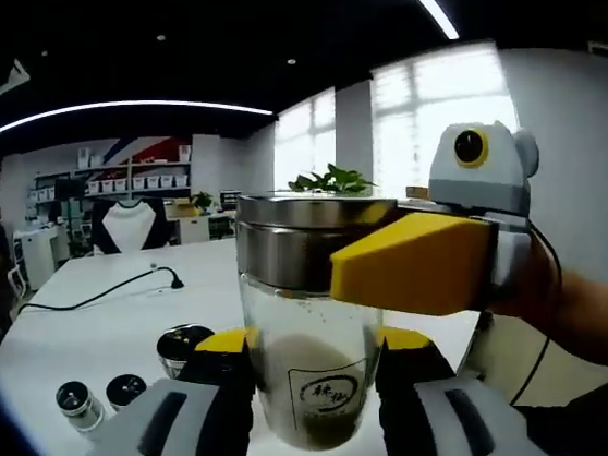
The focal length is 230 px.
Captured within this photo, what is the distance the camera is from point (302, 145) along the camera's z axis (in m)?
3.633

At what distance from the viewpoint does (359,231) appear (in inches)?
2.51

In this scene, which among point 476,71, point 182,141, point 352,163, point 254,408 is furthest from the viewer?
point 182,141

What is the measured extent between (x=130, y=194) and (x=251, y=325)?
5078 mm

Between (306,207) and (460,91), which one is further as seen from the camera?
(460,91)

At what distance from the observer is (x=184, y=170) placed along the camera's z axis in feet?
14.436

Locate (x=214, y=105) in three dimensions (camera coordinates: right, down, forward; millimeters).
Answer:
(-1463, -1953, 3099)

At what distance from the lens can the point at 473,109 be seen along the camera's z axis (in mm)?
1521

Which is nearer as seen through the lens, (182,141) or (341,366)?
(341,366)

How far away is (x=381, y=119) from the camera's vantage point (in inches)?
94.00

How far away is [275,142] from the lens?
4.281m

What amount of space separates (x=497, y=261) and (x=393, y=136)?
2646mm

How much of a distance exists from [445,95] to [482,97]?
1.356 feet

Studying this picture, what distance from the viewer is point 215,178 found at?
4.844 metres

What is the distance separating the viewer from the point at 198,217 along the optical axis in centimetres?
262.5

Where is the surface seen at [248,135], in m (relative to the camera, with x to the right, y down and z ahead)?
(-1.354, -2.228, 5.153)

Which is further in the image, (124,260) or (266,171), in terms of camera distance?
(266,171)

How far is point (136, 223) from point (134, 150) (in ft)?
13.919

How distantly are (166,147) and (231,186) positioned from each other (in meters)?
1.818

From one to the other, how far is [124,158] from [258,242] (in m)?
5.378

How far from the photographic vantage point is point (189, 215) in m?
2.697

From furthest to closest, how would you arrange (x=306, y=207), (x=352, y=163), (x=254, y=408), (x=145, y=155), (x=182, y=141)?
(x=182, y=141), (x=145, y=155), (x=352, y=163), (x=254, y=408), (x=306, y=207)

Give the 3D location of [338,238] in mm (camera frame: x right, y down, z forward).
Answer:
(9, 3, 63)
